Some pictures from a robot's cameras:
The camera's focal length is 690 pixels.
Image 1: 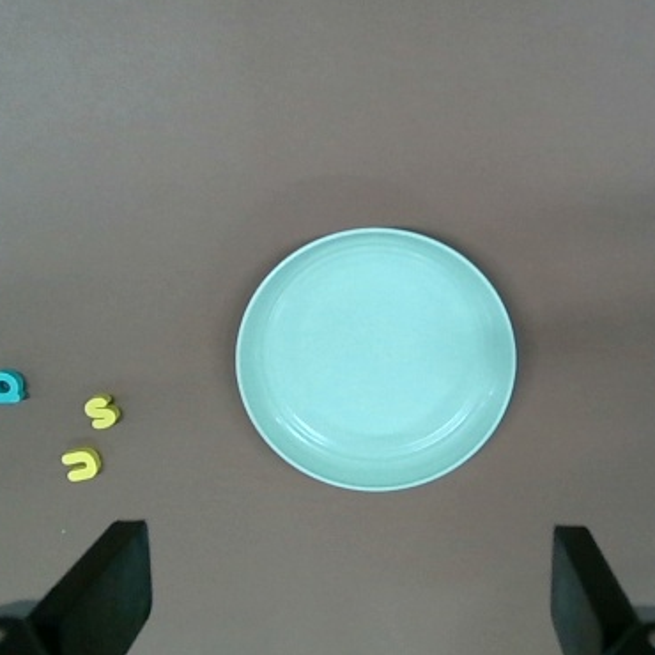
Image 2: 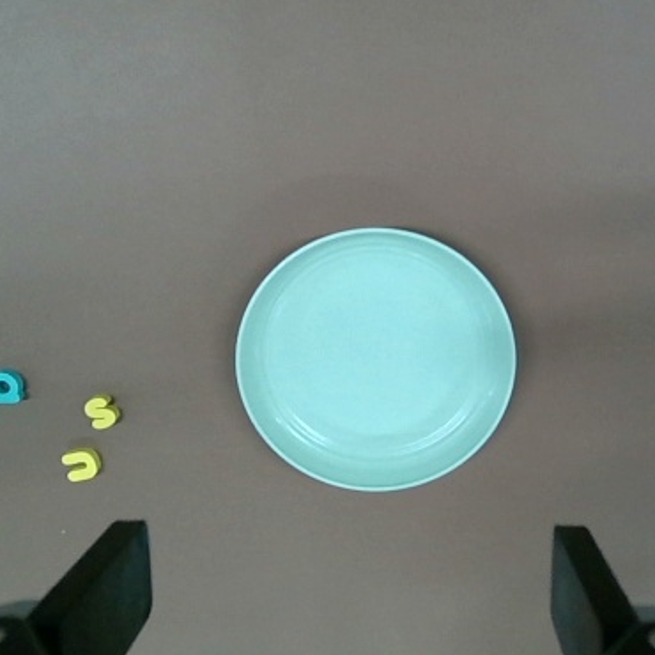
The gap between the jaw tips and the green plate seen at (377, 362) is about 34 cm.
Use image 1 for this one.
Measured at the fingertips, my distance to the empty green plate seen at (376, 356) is 34 cm.
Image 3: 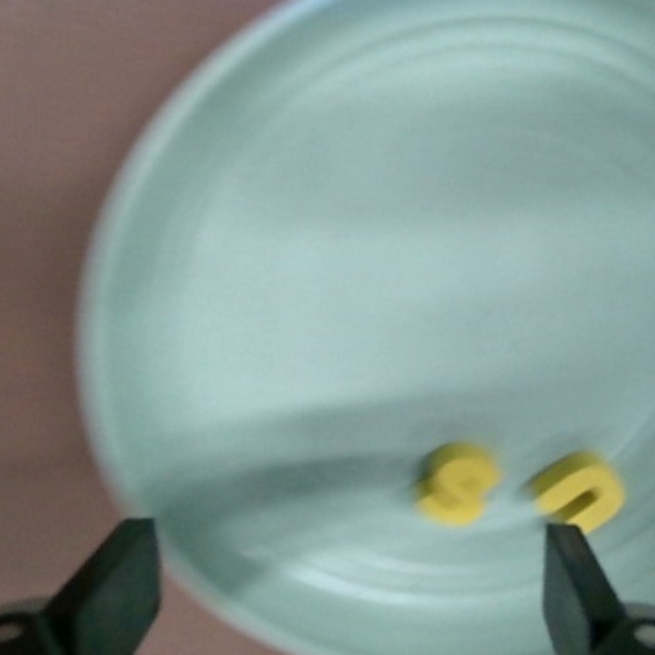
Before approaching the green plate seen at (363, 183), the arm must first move 0 cm to the right and 9 cm up.
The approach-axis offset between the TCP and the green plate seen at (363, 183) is 2 cm.
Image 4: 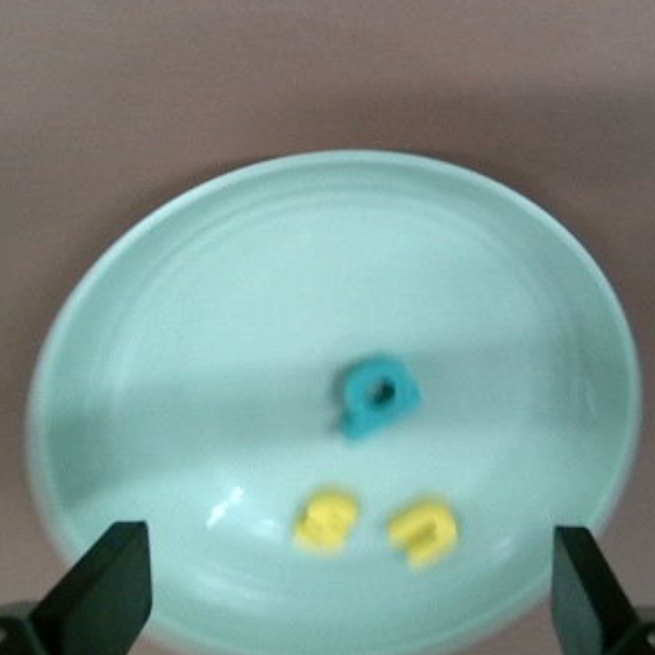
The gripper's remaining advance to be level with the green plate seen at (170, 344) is 7 cm.
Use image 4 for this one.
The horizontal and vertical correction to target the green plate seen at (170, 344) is 7 cm to the left and 3 cm up.
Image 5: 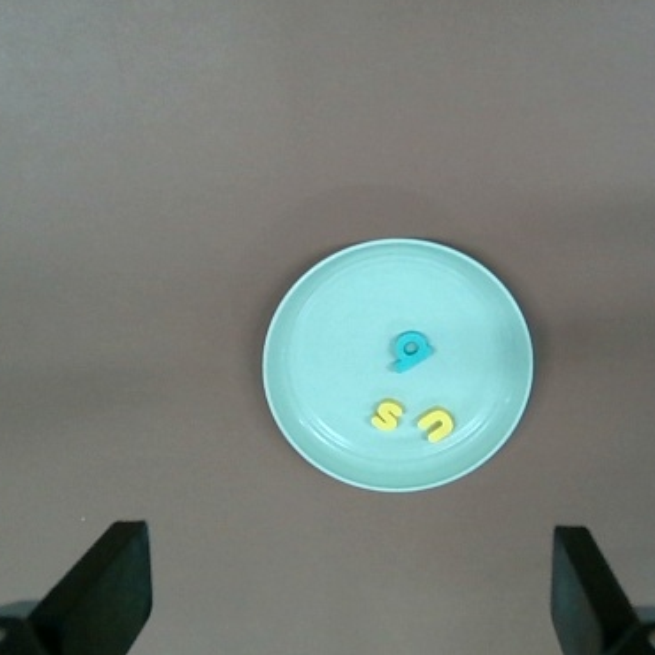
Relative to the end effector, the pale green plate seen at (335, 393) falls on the left.
